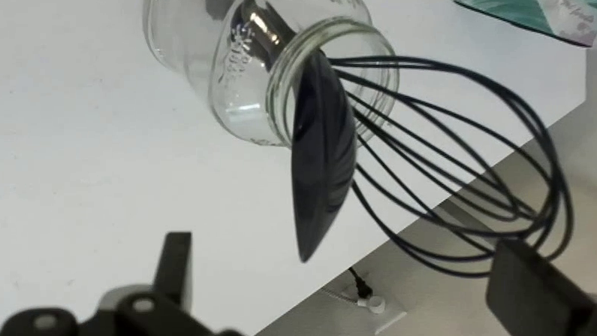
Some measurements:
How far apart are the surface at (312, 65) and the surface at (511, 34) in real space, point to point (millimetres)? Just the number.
386
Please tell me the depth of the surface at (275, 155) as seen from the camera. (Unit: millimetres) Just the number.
471
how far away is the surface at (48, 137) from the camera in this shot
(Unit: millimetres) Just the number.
363
